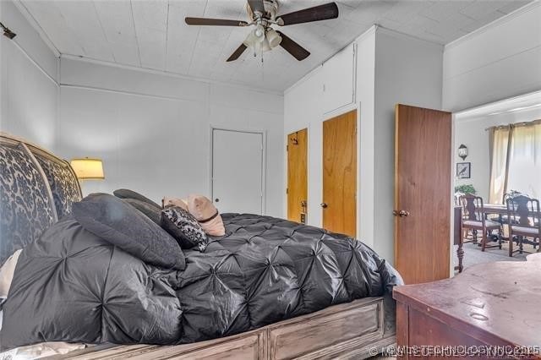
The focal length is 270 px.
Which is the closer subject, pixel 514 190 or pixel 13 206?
pixel 13 206

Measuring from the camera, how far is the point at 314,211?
3684 millimetres

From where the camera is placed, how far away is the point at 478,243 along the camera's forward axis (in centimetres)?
507

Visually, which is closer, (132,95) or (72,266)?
(72,266)

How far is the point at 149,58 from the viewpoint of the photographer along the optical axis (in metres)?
3.31

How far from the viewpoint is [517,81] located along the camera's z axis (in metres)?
2.38

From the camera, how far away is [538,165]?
501 cm

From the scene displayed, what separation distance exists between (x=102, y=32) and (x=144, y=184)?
1811mm

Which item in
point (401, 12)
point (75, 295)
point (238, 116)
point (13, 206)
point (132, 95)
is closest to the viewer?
point (75, 295)

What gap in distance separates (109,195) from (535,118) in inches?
280

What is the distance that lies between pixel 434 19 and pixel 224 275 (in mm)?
2958

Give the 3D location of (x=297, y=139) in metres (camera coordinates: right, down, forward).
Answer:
(0.42, -0.64, 4.17)

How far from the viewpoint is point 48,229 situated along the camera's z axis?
1133 millimetres

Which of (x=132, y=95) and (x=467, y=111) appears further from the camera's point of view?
(x=132, y=95)

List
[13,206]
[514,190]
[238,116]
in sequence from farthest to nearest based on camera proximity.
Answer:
[514,190] > [238,116] > [13,206]

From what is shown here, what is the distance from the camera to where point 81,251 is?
1063 millimetres

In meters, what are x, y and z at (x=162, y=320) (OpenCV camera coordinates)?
(-0.43, 0.57, 1.07)

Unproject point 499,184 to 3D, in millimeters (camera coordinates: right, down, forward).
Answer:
(4782, 97, 5555)

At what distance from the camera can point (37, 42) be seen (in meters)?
2.67

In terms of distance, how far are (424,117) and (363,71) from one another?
79 centimetres

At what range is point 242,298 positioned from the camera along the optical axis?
1258 millimetres

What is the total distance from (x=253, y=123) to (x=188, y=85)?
112cm

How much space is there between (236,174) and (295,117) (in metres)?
1.30
